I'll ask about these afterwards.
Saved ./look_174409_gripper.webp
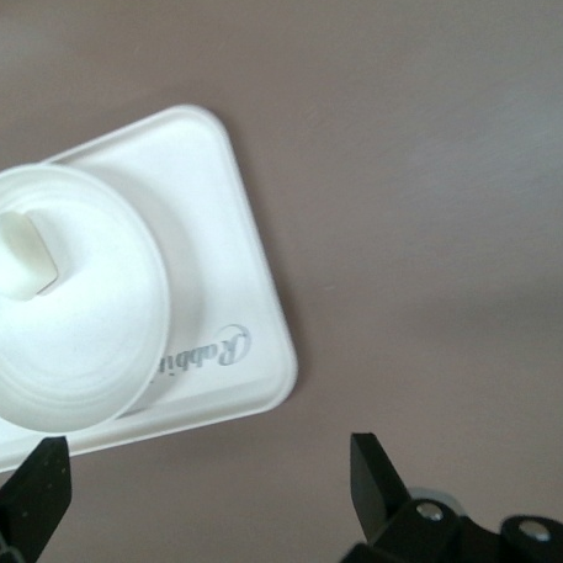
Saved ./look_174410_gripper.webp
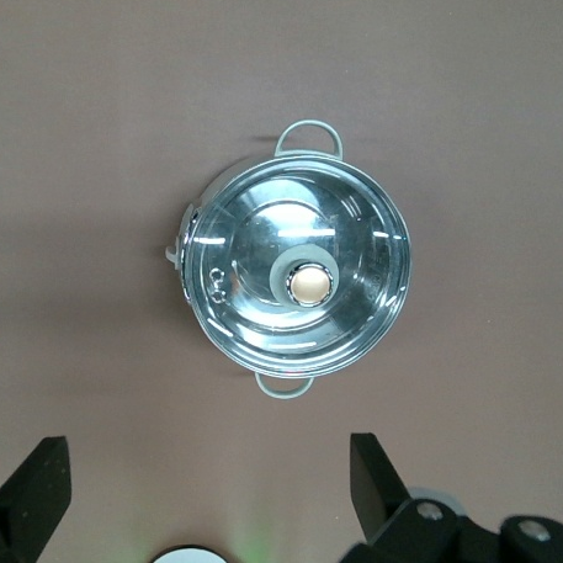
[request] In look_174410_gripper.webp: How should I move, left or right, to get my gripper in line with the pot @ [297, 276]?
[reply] Right
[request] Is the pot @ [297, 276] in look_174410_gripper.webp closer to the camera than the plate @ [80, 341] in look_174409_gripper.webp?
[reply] No
